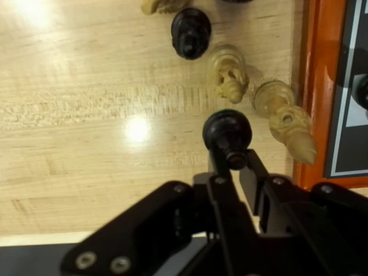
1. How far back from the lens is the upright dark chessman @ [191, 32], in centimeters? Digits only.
15
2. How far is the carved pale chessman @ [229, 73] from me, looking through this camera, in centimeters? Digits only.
17
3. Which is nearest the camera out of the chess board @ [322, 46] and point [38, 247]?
chess board @ [322, 46]
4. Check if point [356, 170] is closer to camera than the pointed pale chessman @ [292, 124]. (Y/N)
N
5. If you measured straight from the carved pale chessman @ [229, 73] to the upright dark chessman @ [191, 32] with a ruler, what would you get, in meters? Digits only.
0.04
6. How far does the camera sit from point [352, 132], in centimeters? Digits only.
21
